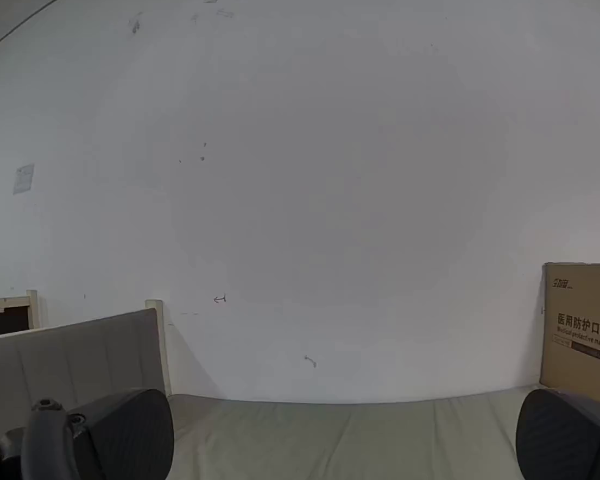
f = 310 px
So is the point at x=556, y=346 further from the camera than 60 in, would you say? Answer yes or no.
no
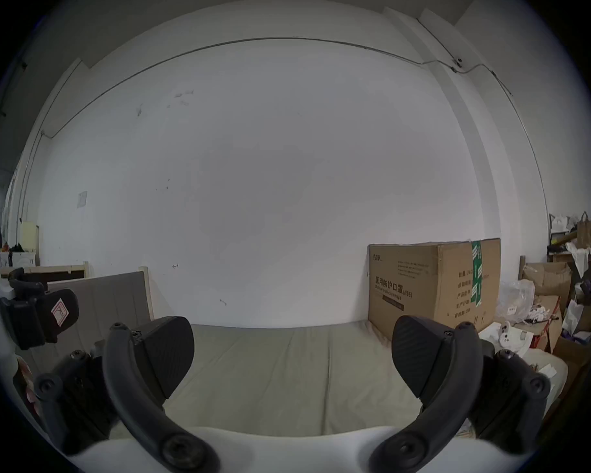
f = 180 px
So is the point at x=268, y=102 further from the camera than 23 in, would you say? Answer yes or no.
yes
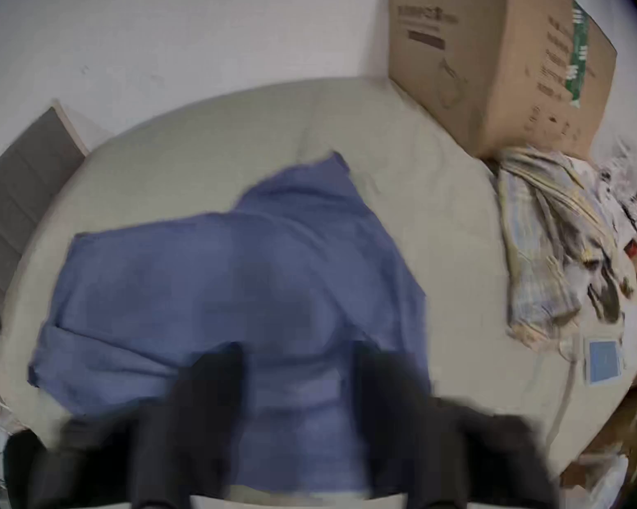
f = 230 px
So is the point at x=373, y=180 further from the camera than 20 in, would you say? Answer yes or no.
no
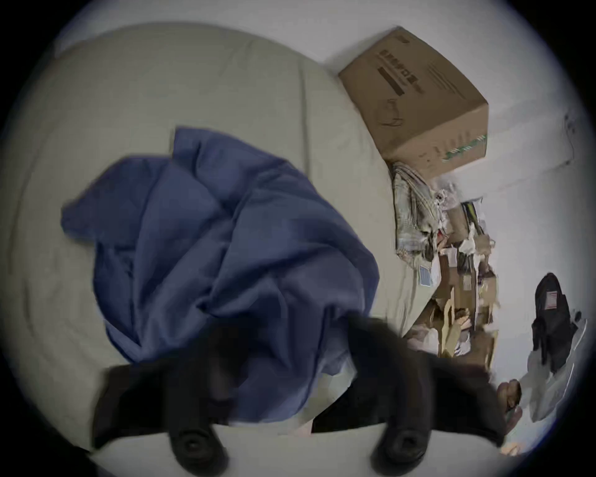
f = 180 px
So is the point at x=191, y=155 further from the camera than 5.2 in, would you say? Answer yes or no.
yes
